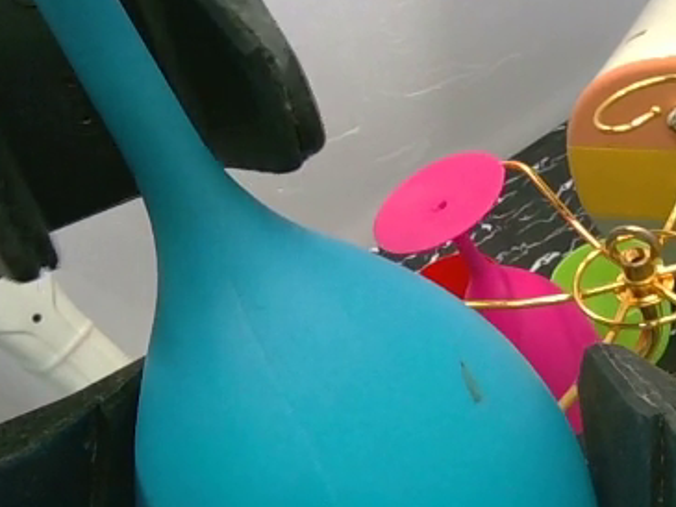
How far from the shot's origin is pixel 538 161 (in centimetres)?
93.2

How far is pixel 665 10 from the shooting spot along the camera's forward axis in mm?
582

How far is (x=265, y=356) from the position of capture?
0.316ft

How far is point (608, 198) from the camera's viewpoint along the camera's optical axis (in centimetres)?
63.1

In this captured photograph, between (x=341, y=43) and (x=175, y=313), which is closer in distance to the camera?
(x=175, y=313)

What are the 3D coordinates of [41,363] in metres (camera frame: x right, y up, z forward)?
(-0.210, -0.079, 0.547)

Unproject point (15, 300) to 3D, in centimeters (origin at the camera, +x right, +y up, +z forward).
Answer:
(-21.8, -3.3, 52.7)

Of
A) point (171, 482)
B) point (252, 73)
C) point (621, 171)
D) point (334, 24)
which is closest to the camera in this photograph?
point (171, 482)

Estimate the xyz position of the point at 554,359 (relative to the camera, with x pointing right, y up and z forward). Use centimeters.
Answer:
(12.1, -5.9, 39.3)

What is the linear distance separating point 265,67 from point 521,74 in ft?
2.98

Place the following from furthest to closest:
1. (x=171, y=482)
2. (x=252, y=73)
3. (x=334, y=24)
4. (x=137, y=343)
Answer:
(x=137, y=343), (x=334, y=24), (x=252, y=73), (x=171, y=482)

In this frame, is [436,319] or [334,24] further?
[334,24]

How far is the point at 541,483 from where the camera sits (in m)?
0.10

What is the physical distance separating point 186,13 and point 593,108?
0.51 metres

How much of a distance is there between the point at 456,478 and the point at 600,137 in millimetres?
556

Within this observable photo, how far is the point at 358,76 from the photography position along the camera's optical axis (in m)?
0.88

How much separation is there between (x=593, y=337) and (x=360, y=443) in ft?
1.14

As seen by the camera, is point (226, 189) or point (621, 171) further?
point (621, 171)

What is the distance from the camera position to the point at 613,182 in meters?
0.61

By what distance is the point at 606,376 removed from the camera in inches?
4.37

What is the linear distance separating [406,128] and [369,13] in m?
0.15

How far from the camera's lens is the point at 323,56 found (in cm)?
85.1

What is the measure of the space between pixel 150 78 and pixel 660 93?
0.52 m
